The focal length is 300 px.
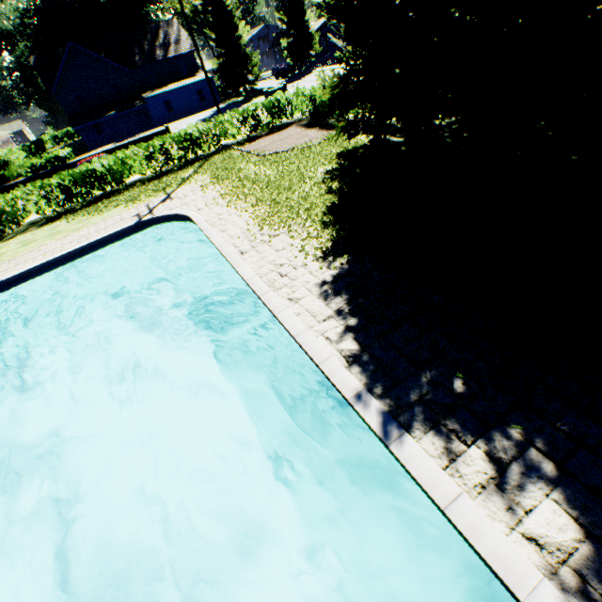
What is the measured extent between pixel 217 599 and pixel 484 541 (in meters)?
4.52

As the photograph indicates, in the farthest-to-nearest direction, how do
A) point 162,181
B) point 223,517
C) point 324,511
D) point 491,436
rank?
point 162,181, point 223,517, point 324,511, point 491,436

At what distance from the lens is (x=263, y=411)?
24.7ft

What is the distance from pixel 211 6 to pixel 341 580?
5231 centimetres

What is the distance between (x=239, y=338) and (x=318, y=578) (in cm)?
652

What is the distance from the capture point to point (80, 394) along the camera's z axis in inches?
391

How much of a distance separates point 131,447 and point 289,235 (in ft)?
23.1

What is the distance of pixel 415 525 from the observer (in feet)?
16.4

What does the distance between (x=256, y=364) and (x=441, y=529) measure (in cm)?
598

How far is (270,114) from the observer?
67.9ft

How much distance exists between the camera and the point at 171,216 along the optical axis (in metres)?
12.9

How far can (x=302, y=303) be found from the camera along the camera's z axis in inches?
253

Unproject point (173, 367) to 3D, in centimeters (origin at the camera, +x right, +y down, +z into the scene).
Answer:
(-412, 214, 973)

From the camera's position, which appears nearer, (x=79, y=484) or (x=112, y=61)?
(x=79, y=484)

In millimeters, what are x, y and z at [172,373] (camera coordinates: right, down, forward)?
(-4056, 2303, 9508)

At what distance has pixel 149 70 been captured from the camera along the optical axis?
43750 millimetres

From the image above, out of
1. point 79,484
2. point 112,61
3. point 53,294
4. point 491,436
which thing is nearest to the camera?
point 491,436

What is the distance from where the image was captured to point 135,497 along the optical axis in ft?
21.9

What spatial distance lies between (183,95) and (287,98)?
1213 inches

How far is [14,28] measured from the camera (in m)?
60.0

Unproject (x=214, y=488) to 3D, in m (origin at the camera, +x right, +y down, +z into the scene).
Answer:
(-1.82, 3.97, 6.37)

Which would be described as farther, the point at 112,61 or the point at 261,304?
the point at 112,61

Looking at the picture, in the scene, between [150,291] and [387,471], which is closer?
[387,471]
